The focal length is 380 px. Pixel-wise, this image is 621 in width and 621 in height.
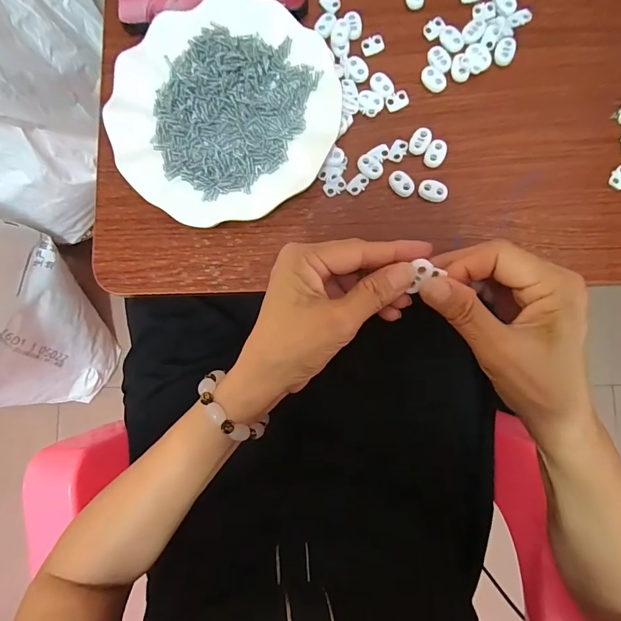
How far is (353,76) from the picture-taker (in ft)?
1.074

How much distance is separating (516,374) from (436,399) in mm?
202

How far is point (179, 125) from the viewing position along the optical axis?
32.0 cm

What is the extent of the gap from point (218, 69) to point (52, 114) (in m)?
0.376

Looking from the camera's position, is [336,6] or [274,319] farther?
[336,6]

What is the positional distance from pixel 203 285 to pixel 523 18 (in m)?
0.346

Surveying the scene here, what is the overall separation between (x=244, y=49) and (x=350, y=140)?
0.378 ft

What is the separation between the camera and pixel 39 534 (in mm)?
333

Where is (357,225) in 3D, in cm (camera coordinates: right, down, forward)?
(3.9, -7.0, 32.3)

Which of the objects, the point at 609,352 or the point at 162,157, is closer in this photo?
the point at 162,157

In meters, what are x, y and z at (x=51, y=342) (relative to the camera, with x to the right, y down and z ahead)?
(-0.467, 0.058, 0.665)

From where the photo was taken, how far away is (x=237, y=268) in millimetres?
314

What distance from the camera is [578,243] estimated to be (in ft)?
1.007

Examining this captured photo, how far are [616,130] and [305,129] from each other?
0.249 metres

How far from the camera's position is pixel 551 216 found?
1.021ft

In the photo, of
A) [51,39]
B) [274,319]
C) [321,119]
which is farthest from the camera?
[51,39]

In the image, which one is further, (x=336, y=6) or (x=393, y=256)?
(x=336, y=6)

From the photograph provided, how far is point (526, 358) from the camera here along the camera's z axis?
20.8 cm

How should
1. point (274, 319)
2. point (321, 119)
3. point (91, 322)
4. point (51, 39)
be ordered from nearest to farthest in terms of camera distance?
point (274, 319)
point (321, 119)
point (51, 39)
point (91, 322)

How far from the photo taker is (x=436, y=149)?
1.032ft

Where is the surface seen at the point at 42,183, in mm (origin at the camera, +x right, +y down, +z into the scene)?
(-436, -204, 612)

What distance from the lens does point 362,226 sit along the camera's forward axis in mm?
324

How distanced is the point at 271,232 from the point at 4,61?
46.0 cm
